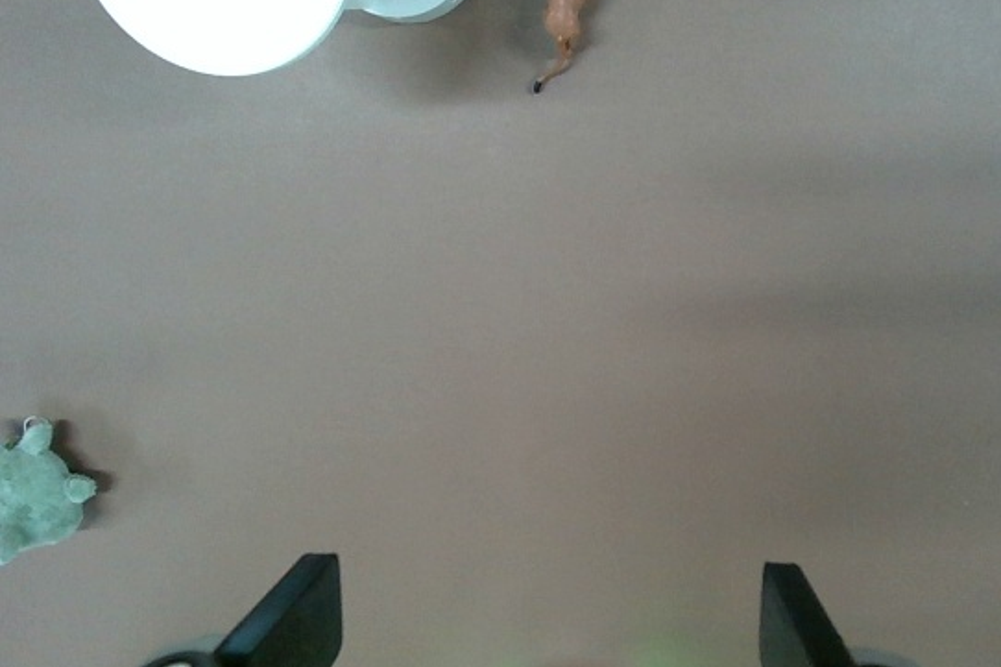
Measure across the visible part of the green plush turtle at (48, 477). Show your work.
Actual span ≈ 10.8 cm
Edges: (48, 420), (48, 544)
Span in the image = 544 − 420 = 124 px
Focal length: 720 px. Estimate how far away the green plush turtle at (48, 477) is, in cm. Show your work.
Depth = focal length × actual span ÷ span in the image = 720 × 10.8 ÷ 124 = 62.7 cm
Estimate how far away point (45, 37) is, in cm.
52.8
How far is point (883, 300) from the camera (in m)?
0.59
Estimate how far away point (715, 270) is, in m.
0.58
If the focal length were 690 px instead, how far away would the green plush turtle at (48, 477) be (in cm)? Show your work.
Depth = focal length × actual span ÷ span in the image = 690 × 10.8 ÷ 124 = 60.1 cm
